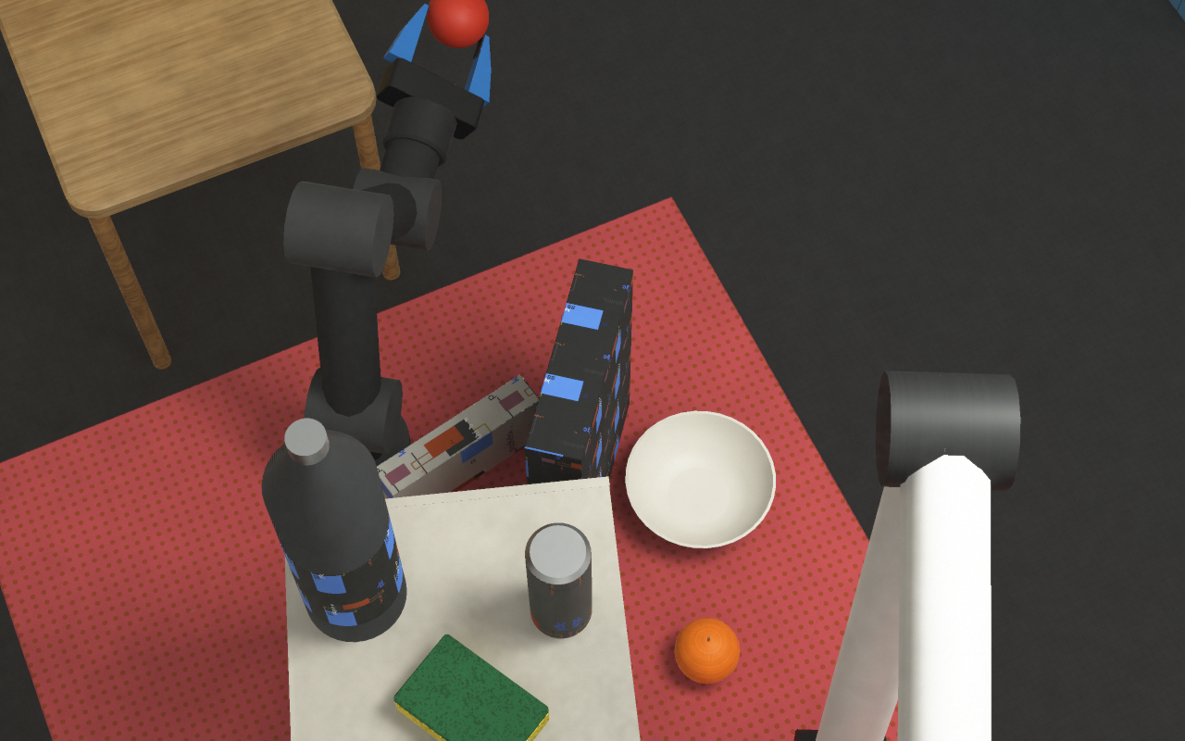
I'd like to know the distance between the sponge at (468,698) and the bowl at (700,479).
0.51 m.
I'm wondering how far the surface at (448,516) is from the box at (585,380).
0.18 m.
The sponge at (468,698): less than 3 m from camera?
Yes.
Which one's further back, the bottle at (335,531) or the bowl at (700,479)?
The bowl.
